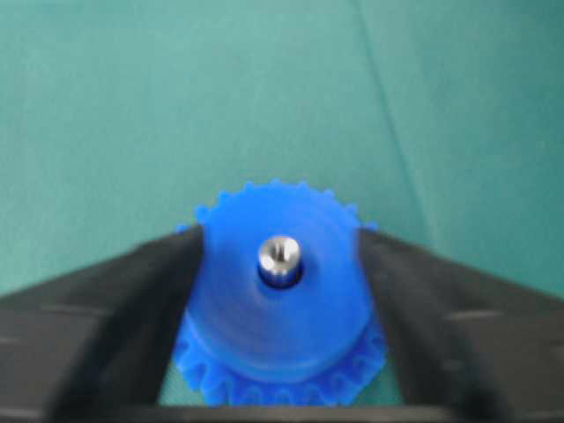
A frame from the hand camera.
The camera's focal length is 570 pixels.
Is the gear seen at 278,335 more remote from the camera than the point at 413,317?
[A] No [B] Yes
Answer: [B] Yes
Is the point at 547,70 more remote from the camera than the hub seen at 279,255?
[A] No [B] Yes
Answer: [B] Yes
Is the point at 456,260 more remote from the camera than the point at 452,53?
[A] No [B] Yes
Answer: [A] No
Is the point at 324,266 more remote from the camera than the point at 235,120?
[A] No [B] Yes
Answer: [A] No
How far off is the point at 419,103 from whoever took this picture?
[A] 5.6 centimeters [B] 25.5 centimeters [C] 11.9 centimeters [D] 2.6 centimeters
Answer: [B] 25.5 centimeters
